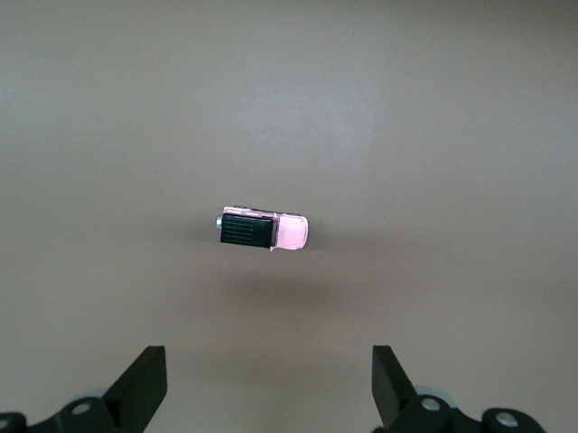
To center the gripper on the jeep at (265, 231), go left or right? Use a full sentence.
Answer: To bring the tool in line with the jeep at (265, 231), nudge it left.
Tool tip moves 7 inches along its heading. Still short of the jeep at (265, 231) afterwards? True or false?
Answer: true
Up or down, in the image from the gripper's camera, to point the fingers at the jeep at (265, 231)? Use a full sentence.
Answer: Aiming the end effector at the jeep at (265, 231) requires, in the camera image, a move up.
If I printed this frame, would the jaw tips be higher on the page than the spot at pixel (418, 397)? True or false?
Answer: True.
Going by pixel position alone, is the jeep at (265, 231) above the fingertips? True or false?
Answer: True.
